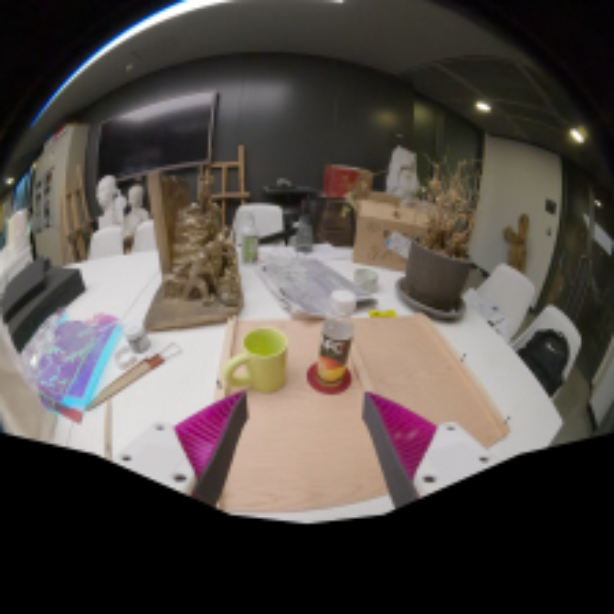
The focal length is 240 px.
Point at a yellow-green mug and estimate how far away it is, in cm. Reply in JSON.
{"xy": [272, 368], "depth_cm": 38.7}
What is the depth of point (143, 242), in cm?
133.4
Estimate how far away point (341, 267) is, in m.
0.98
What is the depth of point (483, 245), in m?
3.25
